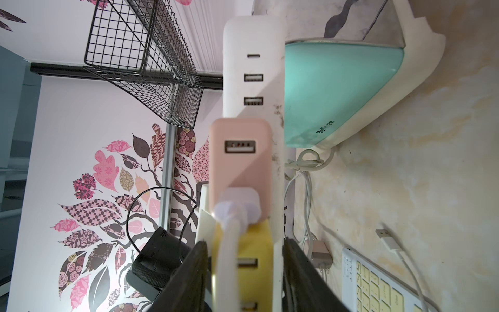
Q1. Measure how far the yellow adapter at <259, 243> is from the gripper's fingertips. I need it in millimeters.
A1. 31 mm

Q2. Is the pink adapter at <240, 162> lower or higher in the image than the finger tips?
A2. higher

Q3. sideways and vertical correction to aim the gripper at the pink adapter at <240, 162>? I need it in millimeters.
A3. 2 mm left, then 53 mm up

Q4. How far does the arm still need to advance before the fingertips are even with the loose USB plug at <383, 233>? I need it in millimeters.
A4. 98 mm

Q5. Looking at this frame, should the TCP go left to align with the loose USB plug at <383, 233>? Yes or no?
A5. no

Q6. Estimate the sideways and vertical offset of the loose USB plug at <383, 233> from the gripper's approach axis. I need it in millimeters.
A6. 182 mm right, then 105 mm down

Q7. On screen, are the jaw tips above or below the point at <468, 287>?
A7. above

